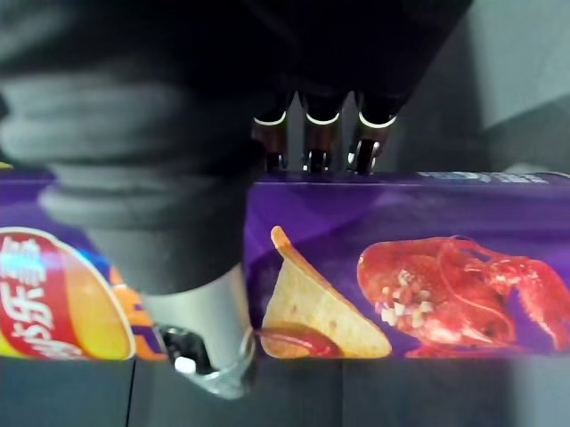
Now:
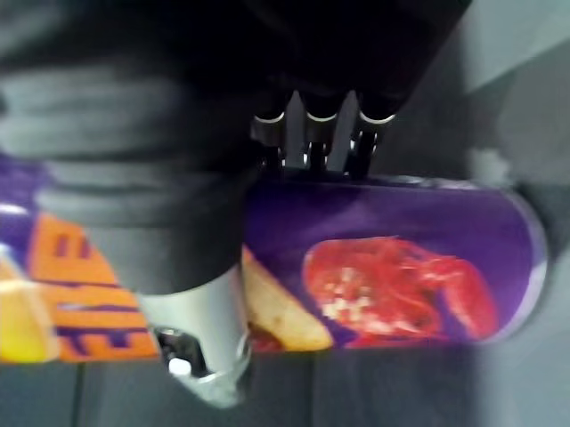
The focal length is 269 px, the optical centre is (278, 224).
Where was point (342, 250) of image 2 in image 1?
moved
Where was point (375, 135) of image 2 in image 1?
on the gripper
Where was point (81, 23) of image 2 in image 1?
on the gripper
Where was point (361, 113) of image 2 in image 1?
on the gripper
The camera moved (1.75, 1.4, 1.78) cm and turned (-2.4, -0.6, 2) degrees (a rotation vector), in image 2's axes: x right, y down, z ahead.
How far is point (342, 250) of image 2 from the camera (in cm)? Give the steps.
In image 1: it moved, so can't triangulate
Depth ≈ 9.5 cm
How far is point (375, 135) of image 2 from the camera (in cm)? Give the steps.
In image 1: it moves with the camera, so can't triangulate
Depth ≈ 11.0 cm
